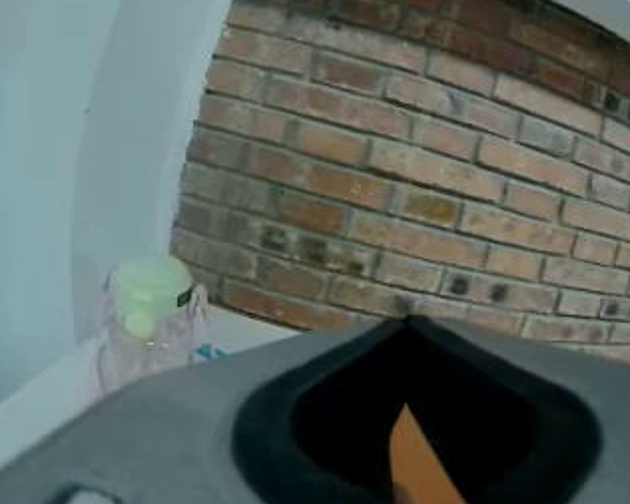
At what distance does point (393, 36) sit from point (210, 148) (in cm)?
35.8

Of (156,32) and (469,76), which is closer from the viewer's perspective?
(156,32)

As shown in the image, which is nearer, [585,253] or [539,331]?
[585,253]

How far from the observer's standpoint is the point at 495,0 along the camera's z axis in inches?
12.98

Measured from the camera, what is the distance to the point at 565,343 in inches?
19.41

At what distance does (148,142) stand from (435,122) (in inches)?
17.44

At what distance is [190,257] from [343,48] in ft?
1.464

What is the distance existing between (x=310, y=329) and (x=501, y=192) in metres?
0.412

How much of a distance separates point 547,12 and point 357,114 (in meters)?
0.408

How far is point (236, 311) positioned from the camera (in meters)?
0.576

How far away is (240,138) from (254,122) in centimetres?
3.5

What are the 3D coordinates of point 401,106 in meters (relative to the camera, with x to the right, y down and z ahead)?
(0.129, -0.228, 0.423)

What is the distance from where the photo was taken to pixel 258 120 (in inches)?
18.53

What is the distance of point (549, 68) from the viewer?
0.346 m

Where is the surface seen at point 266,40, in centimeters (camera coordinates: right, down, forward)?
(-10.1, -33.6, 43.1)

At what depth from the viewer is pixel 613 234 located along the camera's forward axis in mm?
409

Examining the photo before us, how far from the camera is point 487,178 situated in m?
0.428

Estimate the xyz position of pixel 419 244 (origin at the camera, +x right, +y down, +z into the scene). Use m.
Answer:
(0.170, -0.009, 0.481)

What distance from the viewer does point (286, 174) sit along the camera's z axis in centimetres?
48.7

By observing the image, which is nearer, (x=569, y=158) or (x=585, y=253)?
(x=569, y=158)

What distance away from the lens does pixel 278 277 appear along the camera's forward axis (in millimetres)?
541
